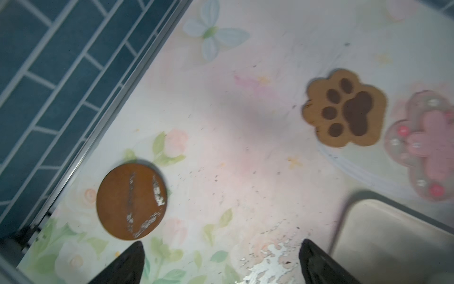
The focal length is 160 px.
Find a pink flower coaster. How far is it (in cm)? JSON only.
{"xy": [405, 146], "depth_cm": 24.8}
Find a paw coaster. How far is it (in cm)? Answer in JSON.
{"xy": [344, 108], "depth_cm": 25.4}
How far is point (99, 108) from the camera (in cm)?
31.1
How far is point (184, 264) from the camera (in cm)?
24.1
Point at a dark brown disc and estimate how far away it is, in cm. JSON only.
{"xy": [125, 196], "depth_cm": 24.6}
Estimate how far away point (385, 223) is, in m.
0.236
